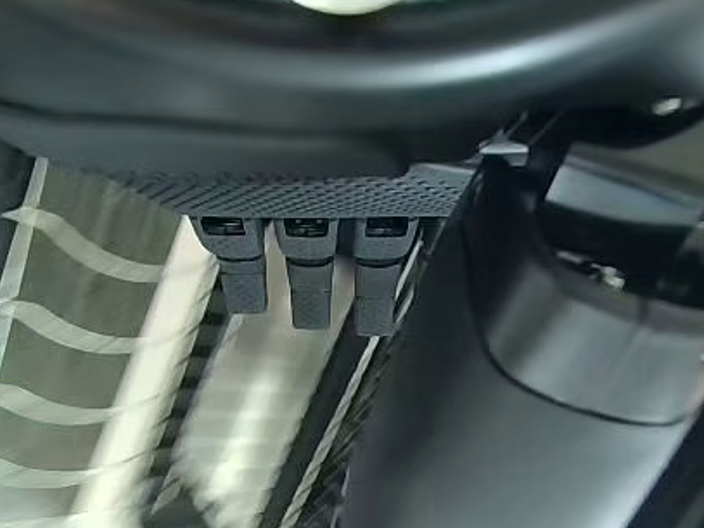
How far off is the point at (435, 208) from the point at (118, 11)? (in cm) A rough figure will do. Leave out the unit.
6
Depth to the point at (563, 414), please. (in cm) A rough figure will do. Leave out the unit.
6
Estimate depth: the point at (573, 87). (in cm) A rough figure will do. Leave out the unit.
5
